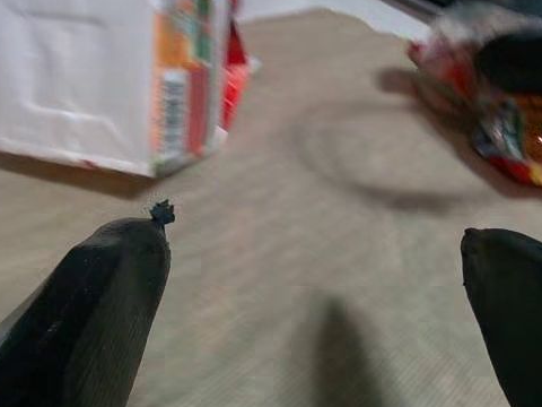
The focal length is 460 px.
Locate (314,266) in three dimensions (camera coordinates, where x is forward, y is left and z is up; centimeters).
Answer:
(15.5, -1.4, -2.1)

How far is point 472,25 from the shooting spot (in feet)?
0.793

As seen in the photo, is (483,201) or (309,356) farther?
(483,201)

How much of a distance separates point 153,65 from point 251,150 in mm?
67

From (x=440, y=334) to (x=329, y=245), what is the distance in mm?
46

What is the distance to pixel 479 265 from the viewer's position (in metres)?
0.094

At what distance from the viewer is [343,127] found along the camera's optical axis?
0.232 m

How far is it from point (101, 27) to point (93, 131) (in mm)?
35

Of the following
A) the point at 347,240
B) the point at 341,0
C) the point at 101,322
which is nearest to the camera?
the point at 101,322

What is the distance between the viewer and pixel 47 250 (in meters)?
0.149

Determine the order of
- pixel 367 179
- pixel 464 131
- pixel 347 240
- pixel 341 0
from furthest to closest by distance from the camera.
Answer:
1. pixel 341 0
2. pixel 464 131
3. pixel 367 179
4. pixel 347 240

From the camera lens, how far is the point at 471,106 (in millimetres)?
232

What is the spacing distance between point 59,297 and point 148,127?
10.2 cm

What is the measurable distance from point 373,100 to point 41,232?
182 mm

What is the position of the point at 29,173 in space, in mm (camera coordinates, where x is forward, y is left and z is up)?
(177, 93, 11)

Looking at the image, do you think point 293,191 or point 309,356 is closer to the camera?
point 309,356

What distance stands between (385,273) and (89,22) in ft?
0.418

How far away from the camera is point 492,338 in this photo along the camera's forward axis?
0.089 meters

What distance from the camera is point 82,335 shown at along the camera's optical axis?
61 mm

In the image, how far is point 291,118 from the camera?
0.767 ft

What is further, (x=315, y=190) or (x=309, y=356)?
(x=315, y=190)

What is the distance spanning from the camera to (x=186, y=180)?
185 millimetres

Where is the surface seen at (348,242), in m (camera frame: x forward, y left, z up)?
(0.166, -0.027, -0.014)
